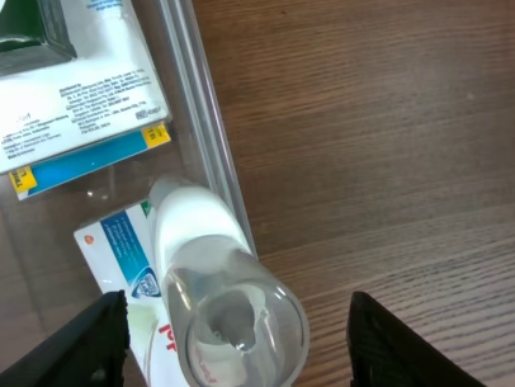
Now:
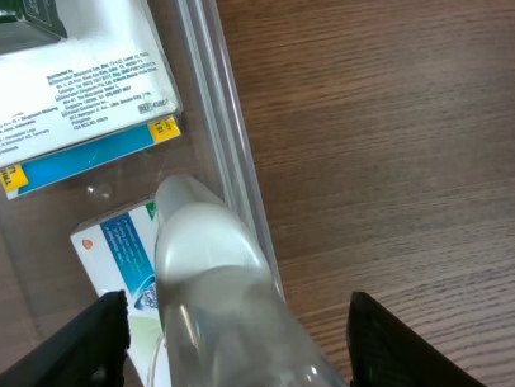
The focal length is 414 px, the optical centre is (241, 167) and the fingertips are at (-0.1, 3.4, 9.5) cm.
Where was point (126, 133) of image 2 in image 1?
[124, 139]
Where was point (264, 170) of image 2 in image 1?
[245, 173]
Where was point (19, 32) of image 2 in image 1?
[40, 53]
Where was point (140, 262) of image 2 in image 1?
[136, 254]
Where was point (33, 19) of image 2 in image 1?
[53, 43]
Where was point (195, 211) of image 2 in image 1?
[185, 192]
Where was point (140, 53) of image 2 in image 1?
[136, 70]
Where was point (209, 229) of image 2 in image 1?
[197, 206]
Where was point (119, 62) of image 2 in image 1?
[120, 77]
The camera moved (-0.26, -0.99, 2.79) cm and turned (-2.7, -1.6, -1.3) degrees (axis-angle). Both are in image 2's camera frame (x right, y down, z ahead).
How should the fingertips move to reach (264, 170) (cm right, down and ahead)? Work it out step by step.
In image 1: (245, 173)
Lens distortion: small
Corrected for the turn = (245, 173) rotated by (2.7, 1.6, 1.3) degrees = (257, 154)
Parallax in y = 154 − 170 = -16 px
Pixels from centre = 154 − 167 = -13 px
Depth = (focal length × move down − pixels from centre × move ahead) / parallax = (414 × (-0.99) − (-13) × 2.79) / (-16) = (-409.86 − (-36.27)) / (-16) = -373.59 / (-16) = 23.3 cm
Right of the camera = (x − centre x) × depth / focal length = (264 − 241) × 23.3 / 414 = 1.3 cm
Down from the camera = (y − centre y) × depth / focal length = (170 − 167) × 23.3 / 414 = 0.2 cm
Offset = (right, down, depth) − fingertips = (1.3, 0.2, 23.3) − (-0.1, 3.4, 9.5) = (1.4, -3.2, 13.8) cm
Between the fingers? no
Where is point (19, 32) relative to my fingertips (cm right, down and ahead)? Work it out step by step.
In image 1: (40, 53)
Lens distortion: small
Corrected for the turn = (40, 53) rotated by (2.7, 1.6, 1.3) degrees = (54, 29)
Parallax in x = 54 − 19 = 35 px
Pixels from centre = 54 − 241 = -187 px
Depth = (focal length × move right − pixels from centre × move ahead) / parallax = (414 × (-0.26) − (-187) × 2.79) / 35 = (-107.64 − (-521.73)) / 35 = 414.09 / 35 = 11.8 cm
Right of the camera = (x − centre x) × depth / focal length = (19 − 241) × 11.8 / 414 = -6.3 cm
Down from the camera = (y − centre y) × depth / focal length = (32 − 167) × 11.8 / 414 = -3.8 cm
Offset = (right, down, depth) − fingertips = (-6.3, -3.8, 11.8) − (-0.1, 3.4, 9.5) = (-6.2, -7.2, 2.3) cm
Between the fingers? no
